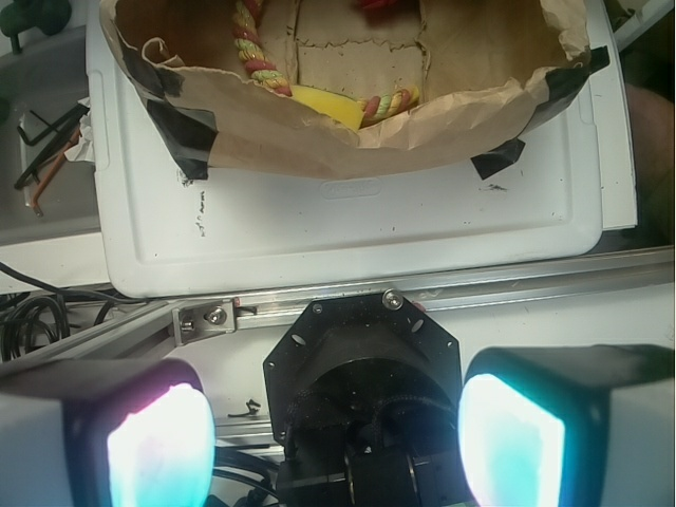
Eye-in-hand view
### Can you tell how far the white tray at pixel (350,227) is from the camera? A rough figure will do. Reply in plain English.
Approximately 11 inches.

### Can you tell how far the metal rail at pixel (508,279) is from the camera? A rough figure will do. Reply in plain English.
Approximately 11 inches.

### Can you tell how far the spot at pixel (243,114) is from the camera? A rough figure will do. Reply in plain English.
Approximately 6 inches.

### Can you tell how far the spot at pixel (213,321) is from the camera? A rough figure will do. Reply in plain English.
Approximately 11 inches.

